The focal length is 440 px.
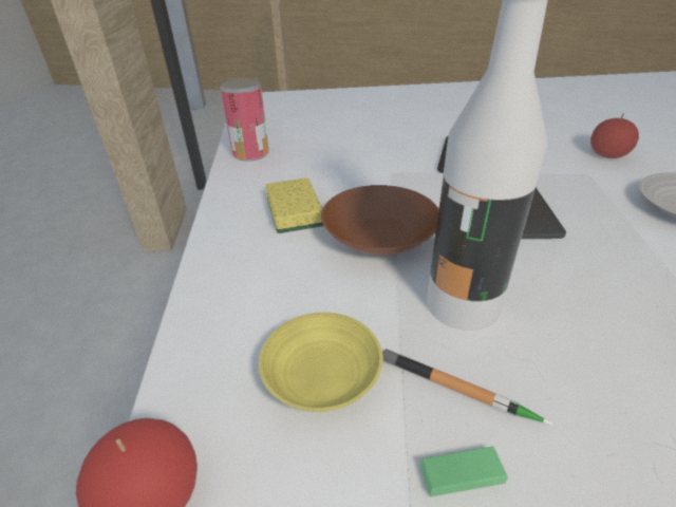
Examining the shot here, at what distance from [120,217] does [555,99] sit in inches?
70.98

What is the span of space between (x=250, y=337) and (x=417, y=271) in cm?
20.3

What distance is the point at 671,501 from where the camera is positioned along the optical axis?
1.005 feet

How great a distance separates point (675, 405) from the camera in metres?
0.36

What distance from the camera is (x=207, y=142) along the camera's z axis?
8.730 feet

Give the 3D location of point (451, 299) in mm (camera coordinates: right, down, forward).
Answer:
(109, 44, 421)

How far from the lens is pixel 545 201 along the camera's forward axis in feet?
2.01

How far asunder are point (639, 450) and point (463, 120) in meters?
0.29

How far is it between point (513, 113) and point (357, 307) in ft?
0.80

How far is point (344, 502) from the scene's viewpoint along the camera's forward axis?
1.024ft

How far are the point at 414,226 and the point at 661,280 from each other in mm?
281

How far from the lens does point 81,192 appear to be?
2193 millimetres

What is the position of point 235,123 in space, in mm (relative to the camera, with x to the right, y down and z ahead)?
(-168, -213, 717)

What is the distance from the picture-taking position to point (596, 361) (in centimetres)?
40.2

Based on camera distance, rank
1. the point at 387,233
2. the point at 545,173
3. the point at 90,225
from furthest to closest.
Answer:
the point at 90,225
the point at 545,173
the point at 387,233

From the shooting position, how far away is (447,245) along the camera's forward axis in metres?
0.39

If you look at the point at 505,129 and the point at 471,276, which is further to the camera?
the point at 471,276

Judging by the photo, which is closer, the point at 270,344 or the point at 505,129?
the point at 505,129

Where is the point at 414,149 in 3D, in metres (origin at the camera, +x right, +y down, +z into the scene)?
(0.136, -0.185, 0.781)

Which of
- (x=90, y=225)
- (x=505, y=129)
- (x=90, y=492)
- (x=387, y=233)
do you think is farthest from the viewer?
(x=90, y=225)

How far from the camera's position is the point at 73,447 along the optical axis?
3.678 ft

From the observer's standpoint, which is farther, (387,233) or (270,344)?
(387,233)

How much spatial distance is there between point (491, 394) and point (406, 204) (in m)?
0.30
